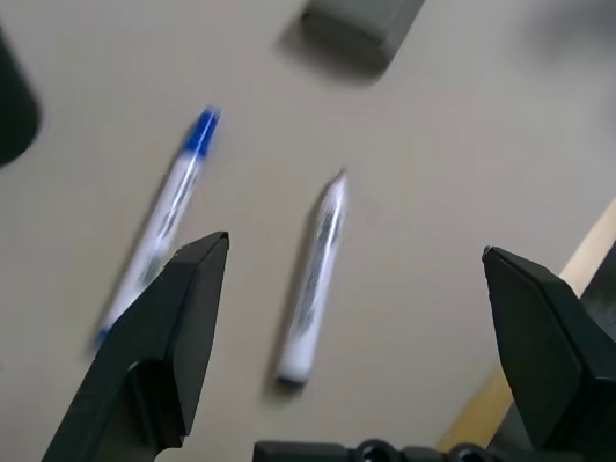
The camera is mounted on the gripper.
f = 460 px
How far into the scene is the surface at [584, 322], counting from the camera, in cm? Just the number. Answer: 8.6
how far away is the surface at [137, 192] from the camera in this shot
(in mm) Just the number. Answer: 241
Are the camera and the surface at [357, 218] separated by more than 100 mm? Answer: yes
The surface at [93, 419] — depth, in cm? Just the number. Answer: 6.7
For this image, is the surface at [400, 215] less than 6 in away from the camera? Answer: no
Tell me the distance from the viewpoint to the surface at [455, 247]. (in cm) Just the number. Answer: 26.1
